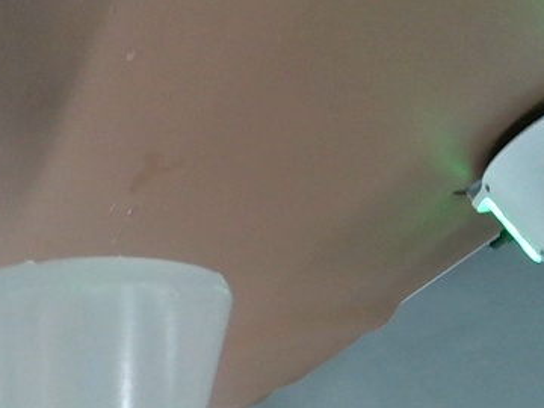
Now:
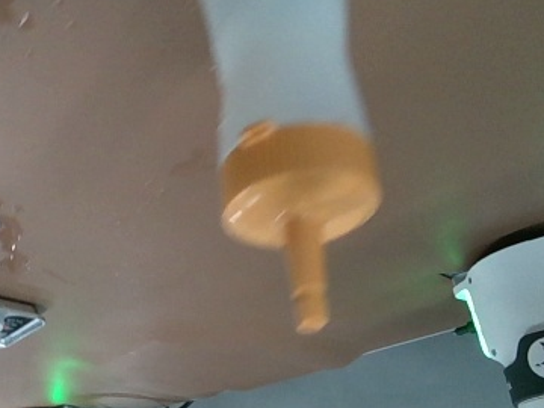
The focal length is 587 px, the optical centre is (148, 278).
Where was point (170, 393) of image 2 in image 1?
out of view
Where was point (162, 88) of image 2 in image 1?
[84, 100]
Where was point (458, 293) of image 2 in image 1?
[479, 206]
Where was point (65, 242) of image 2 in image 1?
hidden
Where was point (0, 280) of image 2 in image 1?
hidden
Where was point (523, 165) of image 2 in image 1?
[503, 43]
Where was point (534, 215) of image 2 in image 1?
[531, 94]
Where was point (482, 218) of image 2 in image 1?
[477, 117]
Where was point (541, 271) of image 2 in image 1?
out of view
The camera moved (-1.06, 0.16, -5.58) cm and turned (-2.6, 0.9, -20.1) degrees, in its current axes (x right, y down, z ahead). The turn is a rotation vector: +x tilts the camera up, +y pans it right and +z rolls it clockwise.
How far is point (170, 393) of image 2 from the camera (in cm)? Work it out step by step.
In image 1: out of view, so can't triangulate
Depth ≈ 119.8 cm
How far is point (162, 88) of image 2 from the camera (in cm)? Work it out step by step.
In image 1: (84, 100)
Lens distortion: small
With the camera's turn undone = (84, 100) rotated by (2.6, -0.9, 20.1) degrees = (145, 58)
Disparity in y = 58 - 88 = -30 px
Pixels from centre = 58 - 278 = -220 px
Depth = (focal length * move down - pixels from centre * move ahead) / disparity = (587 * 0.16 - (-220) * (-5.58)) / (-30) = (93.92 - 1227.6) / (-30) = -1133.68 / (-30) = 37.8 cm
